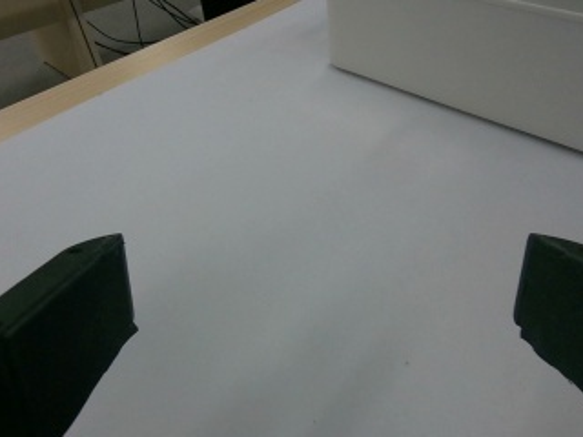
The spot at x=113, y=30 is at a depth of 196 centimetres.
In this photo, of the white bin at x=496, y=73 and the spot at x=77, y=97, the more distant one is the spot at x=77, y=97.
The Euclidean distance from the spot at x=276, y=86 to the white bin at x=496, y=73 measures 19 centimetres.
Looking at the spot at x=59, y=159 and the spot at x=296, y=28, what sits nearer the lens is the spot at x=59, y=159.
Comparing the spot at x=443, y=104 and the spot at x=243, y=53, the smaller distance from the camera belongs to the spot at x=443, y=104.
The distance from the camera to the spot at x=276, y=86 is 39 centimetres.
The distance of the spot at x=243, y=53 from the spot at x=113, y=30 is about 189 centimetres.
